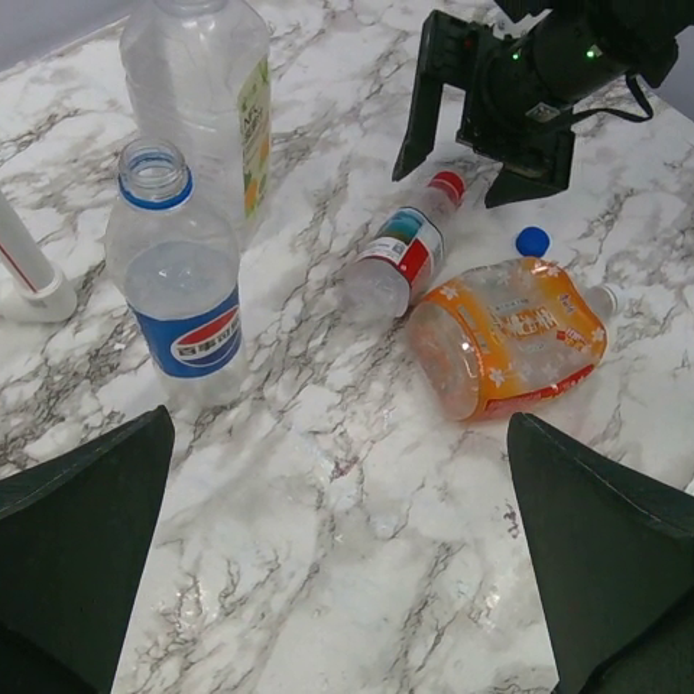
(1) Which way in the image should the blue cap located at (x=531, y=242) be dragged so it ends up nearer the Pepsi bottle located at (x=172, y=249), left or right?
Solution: Left.
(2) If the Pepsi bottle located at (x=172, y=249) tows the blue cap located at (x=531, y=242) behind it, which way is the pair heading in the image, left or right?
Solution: Left.
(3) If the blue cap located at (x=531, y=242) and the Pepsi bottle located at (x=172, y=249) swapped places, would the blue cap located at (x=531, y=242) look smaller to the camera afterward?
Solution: No.
